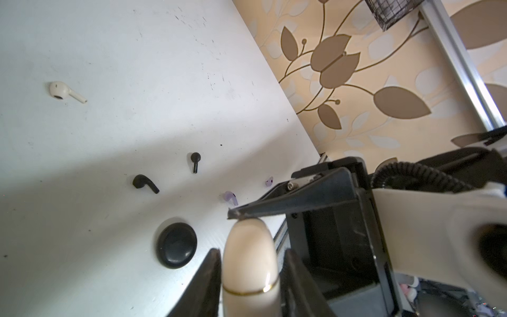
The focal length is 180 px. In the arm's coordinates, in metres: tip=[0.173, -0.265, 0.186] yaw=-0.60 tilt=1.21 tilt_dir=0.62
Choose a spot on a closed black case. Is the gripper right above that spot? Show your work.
Closed black case: pixel (177, 244)
Spot straight below the gripper: (147, 276)
Offset right in the image ≈ 0.018 m
Offset up in the image ≈ 0.030 m
Image right, in the arm's axes = (cos(yaw), sin(yaw)) = (cos(-0.60), sin(-0.60)) = (0.825, -0.565)
Image up, in the arm's axes = (-sin(yaw), cos(yaw)) = (0.565, 0.825)
Move = offset right × image right + offset up × image up = 0.018 × (0.825, -0.565) + 0.030 × (0.565, 0.825) = (0.032, 0.015) m
Target = tip + move = (0.173, -0.265) + (0.032, 0.015) = (0.205, -0.250) m
Distance to move = √(0.032² + 0.015²) = 0.035 m
Lined up (within 0.02 m)? 0.035 ≥ 0.02, so no
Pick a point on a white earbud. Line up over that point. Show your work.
White earbud: pixel (65, 92)
Spot straight below the gripper: (147, 276)
Offset right in the image ≈ -0.143 m
Offset up in the image ≈ 0.164 m
Image right, in the arm's axes = (cos(yaw), sin(yaw)) = (cos(-0.60), sin(-0.60)) = (0.825, -0.565)
Image up, in the arm's axes = (-sin(yaw), cos(yaw)) = (0.565, 0.825)
Move = offset right × image right + offset up × image up = -0.143 × (0.825, -0.565) + 0.164 × (0.565, 0.825) = (-0.025, 0.216) m
Target = tip + move = (0.173, -0.265) + (-0.025, 0.216) = (0.148, -0.049) m
Distance to move = √((-0.025)² + 0.216²) = 0.217 m
Lined up before moving (within 0.02 m)? 0.217 ≥ 0.02, so no
